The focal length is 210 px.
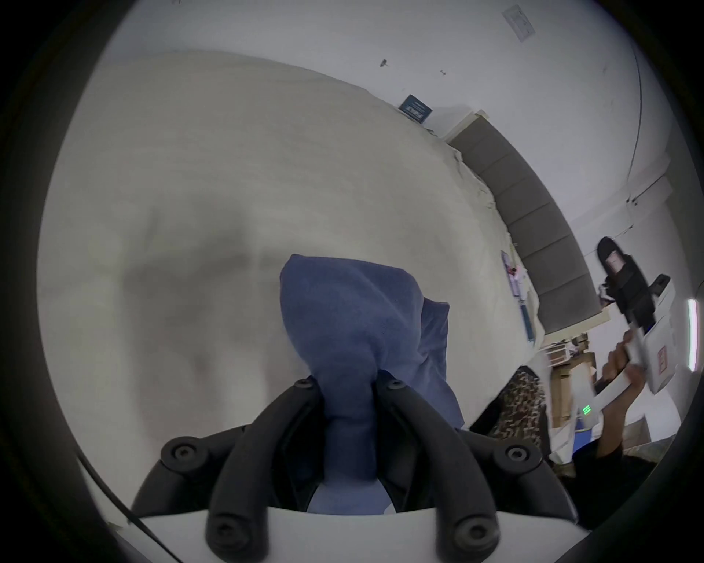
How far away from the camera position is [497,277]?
1.661ft

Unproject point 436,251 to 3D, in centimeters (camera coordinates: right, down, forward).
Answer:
(15.1, -5.6, 35.3)

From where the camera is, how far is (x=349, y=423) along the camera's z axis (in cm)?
8.3

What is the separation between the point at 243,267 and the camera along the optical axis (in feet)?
0.546

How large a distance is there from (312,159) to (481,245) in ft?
1.621

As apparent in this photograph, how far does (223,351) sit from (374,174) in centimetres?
34.7

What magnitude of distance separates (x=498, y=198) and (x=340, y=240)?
0.917 meters

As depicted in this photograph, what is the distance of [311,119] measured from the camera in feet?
1.015

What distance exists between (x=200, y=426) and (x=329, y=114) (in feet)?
1.773

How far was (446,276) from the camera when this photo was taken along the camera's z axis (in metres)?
0.342

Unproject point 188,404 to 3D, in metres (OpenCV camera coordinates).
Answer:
(-0.121, 0.091, 0.103)

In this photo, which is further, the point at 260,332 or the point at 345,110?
the point at 345,110

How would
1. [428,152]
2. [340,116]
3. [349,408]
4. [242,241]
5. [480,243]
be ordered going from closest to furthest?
[349,408] < [242,241] < [340,116] < [480,243] < [428,152]

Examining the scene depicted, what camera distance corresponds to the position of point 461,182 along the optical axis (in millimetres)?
659

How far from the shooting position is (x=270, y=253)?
185 millimetres

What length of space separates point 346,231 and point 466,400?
1.061 feet

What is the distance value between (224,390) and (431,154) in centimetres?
81.3

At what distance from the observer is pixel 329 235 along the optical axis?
232 millimetres

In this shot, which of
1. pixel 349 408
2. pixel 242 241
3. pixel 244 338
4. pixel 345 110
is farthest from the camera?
pixel 345 110

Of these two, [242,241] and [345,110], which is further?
[345,110]

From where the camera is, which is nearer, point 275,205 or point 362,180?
point 275,205

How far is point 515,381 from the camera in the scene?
438mm

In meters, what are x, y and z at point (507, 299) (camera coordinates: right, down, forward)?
(0.463, 0.051, 0.508)
